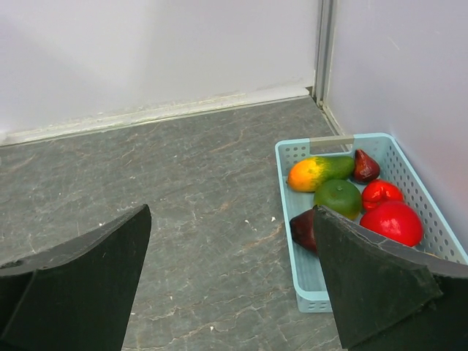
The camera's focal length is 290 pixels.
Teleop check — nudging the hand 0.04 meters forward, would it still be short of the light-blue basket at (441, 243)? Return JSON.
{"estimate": true}
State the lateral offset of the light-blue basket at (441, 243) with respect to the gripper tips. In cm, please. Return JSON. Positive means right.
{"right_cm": 27.9}
